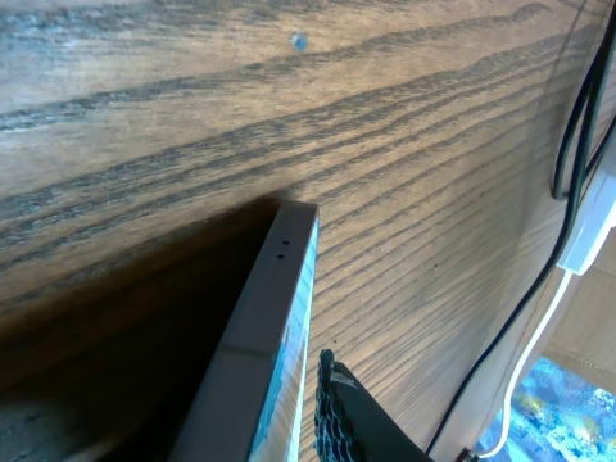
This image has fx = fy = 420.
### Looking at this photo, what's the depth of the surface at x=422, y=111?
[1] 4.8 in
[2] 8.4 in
[1]

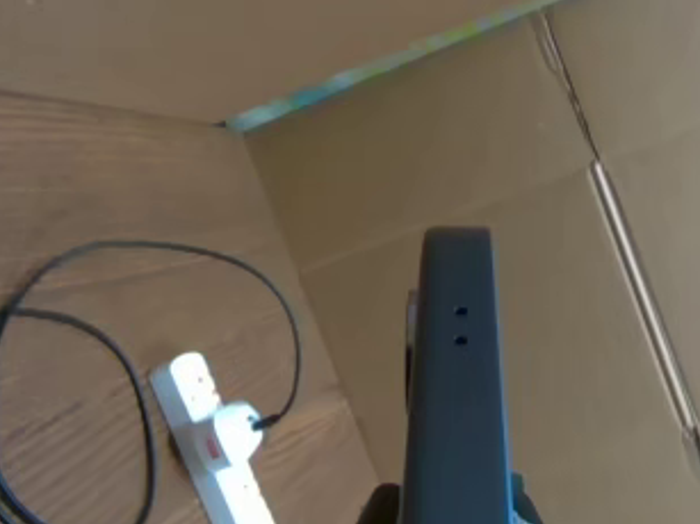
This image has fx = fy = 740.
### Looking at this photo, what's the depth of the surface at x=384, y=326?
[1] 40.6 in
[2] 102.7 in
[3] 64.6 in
[1]

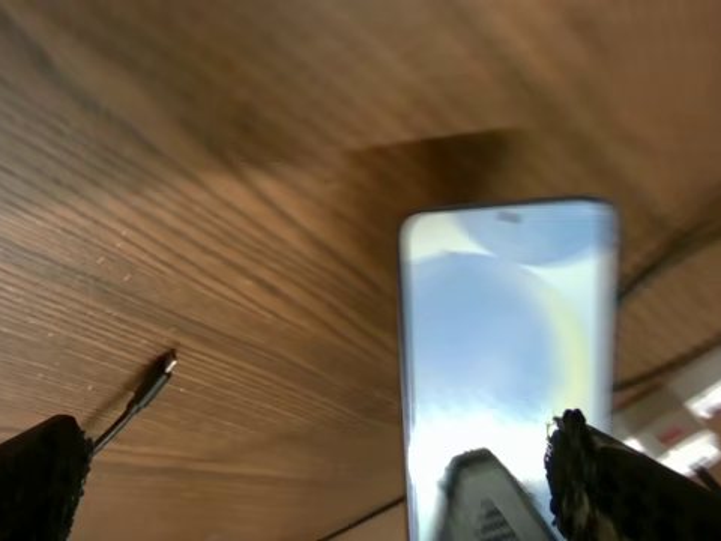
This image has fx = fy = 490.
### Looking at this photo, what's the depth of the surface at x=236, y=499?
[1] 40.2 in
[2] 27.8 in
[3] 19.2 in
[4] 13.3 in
[4]

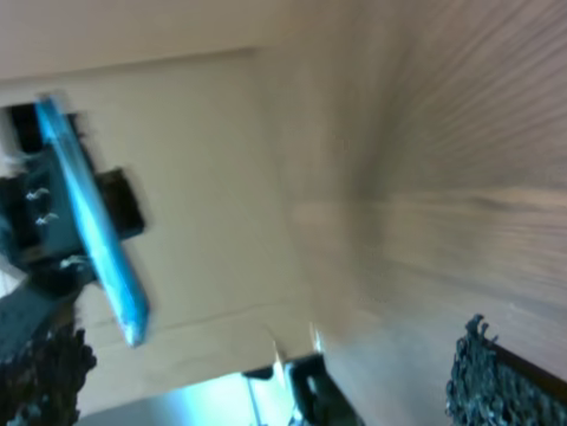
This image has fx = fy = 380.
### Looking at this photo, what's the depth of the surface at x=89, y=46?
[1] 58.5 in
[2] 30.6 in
[2]

